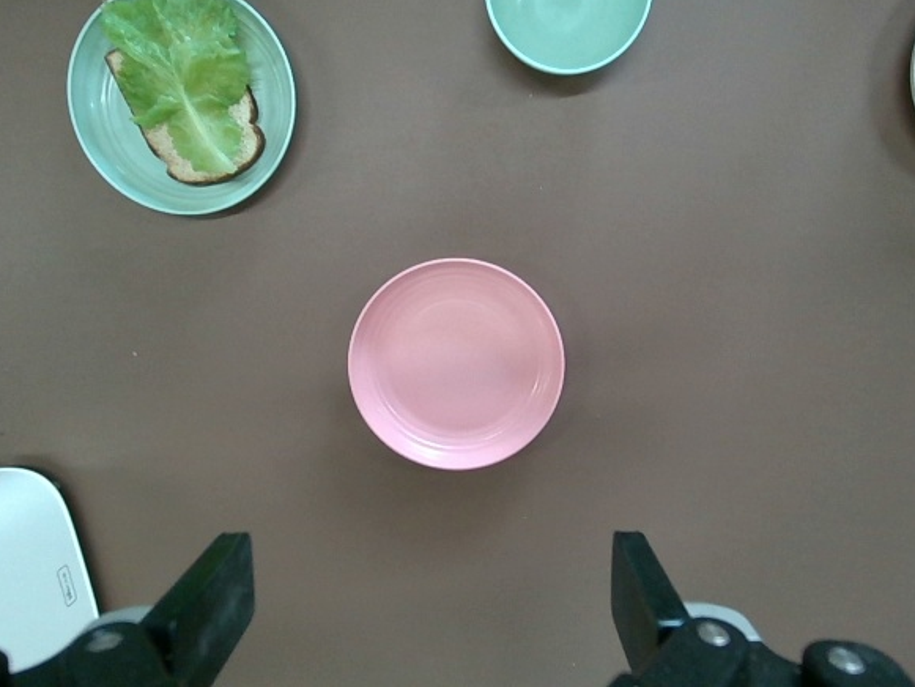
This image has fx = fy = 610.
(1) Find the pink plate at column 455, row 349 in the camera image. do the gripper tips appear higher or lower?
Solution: Lower.
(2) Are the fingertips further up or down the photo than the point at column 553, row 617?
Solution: Up.
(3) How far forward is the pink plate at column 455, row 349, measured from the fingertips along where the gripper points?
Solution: Approximately 41.4cm.
